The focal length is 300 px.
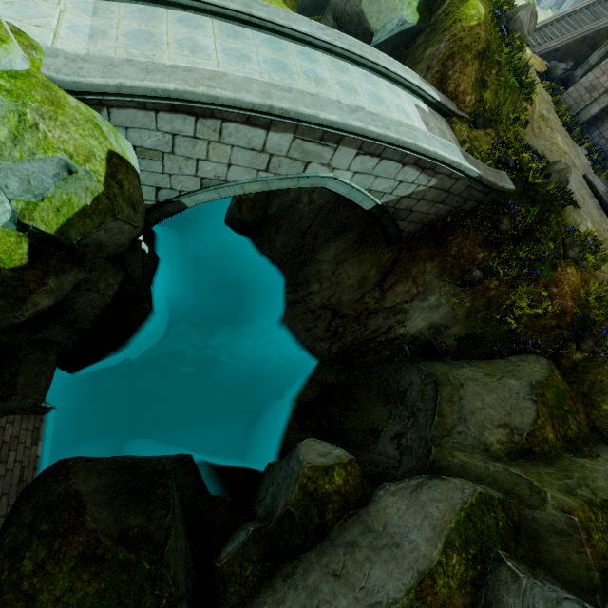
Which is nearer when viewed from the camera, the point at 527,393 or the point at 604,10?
the point at 527,393

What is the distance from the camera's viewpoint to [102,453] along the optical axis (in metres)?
10.3

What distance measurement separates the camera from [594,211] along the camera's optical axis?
1136 centimetres

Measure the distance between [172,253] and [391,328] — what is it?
995 centimetres

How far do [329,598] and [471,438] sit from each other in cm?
468

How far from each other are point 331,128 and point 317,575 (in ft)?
29.2

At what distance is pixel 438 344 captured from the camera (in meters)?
10.5

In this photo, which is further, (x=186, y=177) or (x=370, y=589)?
(x=186, y=177)

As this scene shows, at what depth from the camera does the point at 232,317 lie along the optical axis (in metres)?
14.9

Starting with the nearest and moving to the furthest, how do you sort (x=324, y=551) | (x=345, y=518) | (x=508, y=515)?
(x=508, y=515), (x=324, y=551), (x=345, y=518)

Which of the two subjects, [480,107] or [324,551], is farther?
[480,107]

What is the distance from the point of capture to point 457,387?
8.86 m

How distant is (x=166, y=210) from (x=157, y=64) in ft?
10.3

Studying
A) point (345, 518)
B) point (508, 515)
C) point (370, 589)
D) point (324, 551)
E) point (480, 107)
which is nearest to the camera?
point (370, 589)

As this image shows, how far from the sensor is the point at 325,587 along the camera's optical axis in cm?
554

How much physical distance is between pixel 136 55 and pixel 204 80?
5.32ft

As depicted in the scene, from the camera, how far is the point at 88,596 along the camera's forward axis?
489 cm

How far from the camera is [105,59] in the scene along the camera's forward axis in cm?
497

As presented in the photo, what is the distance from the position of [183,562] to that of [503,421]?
773 centimetres

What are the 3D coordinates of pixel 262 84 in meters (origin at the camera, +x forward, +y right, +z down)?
(5.73, -0.78, -4.14)

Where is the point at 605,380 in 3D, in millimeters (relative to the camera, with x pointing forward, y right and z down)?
(8625, 8558, 2170)

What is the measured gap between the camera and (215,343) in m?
13.8

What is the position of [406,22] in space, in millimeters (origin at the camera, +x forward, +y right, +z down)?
(10289, 3456, -9533)
